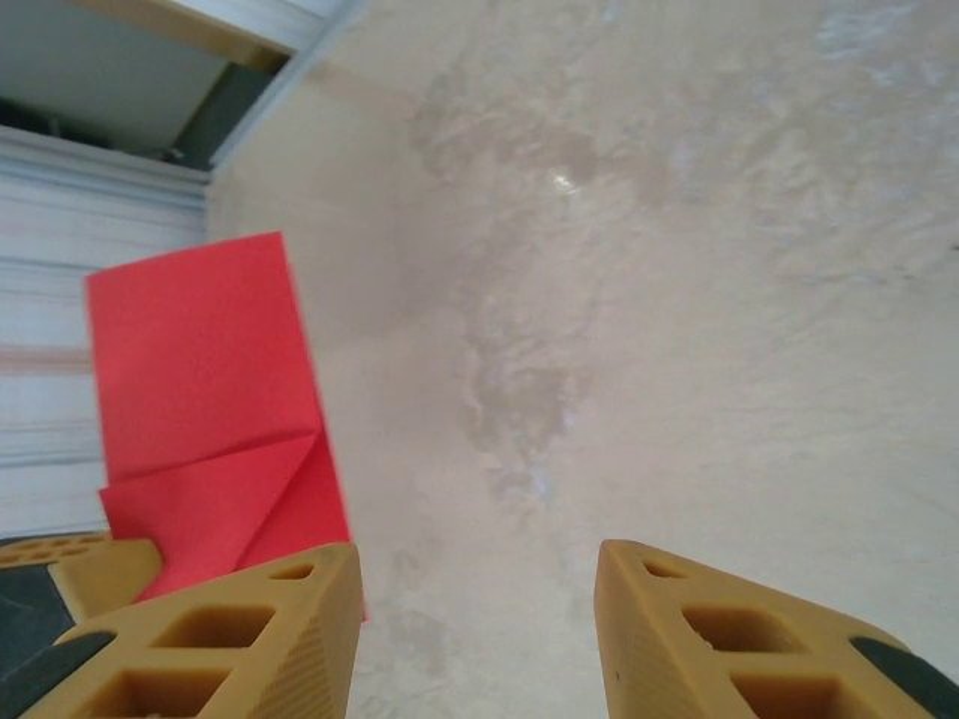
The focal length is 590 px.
**The red paper at (221, 472), relative to the gripper: left side or right side? Tell me briefly.**
Left for the red paper at (221, 472).

**How much more forward travel do the fingers need to be level with the red paper at (221, 472)? [m] Tell me briefly.**
0.143 m more.

